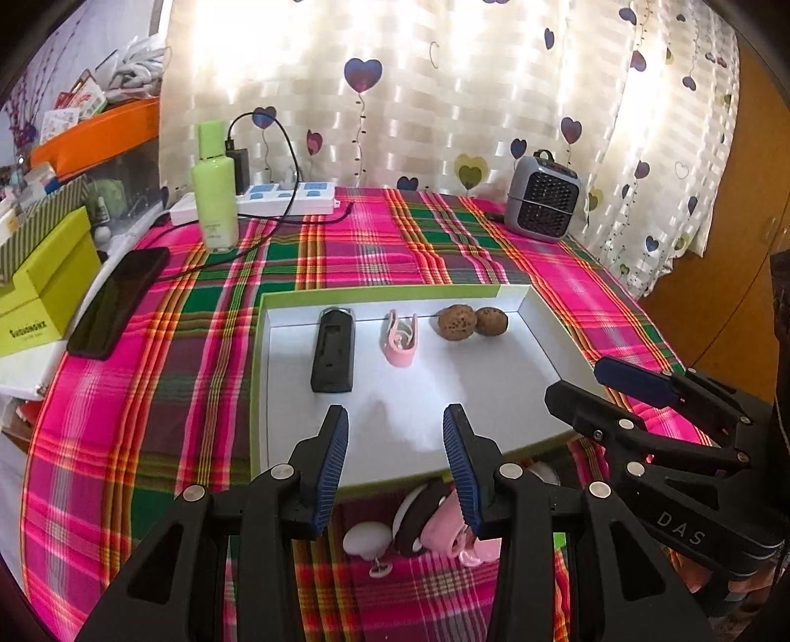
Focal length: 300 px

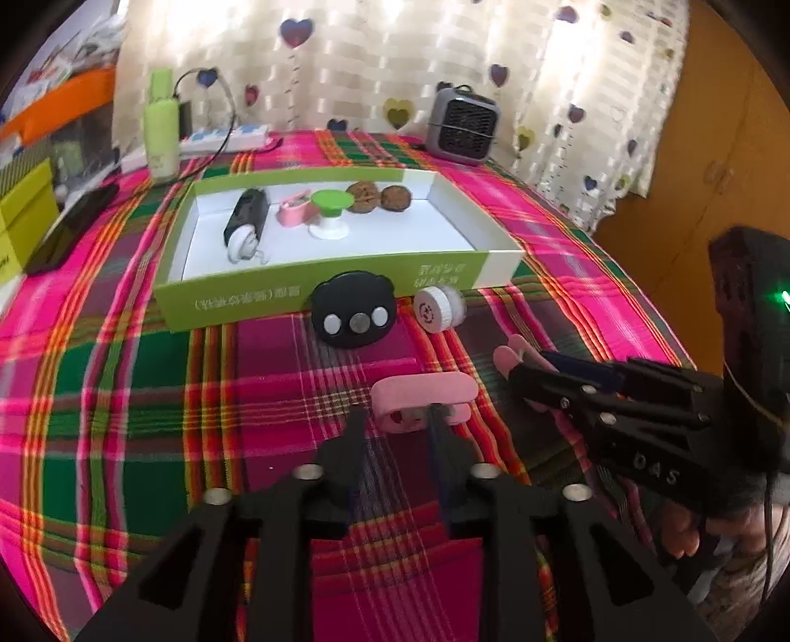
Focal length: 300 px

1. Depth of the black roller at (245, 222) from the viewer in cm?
18.6 centimetres.
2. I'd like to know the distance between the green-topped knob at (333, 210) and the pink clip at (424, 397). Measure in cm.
15.6 centimetres.
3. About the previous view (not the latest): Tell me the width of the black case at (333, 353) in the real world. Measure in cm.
2.7 centimetres.
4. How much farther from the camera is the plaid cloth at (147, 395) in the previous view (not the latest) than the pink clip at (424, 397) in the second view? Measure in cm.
4.3 centimetres.
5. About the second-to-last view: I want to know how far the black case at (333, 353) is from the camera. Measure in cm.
19.9 centimetres.
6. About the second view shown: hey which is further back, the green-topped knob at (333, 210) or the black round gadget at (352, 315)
The green-topped knob.
